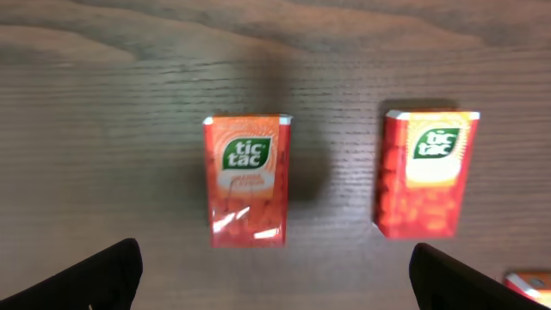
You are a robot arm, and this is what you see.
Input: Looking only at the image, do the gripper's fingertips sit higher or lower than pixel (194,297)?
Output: Higher
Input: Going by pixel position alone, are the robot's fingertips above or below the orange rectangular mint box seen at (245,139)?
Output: Below
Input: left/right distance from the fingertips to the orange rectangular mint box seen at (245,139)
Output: Left by 1.3 centimeters
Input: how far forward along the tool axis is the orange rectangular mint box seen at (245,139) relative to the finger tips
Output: 4.1 centimeters
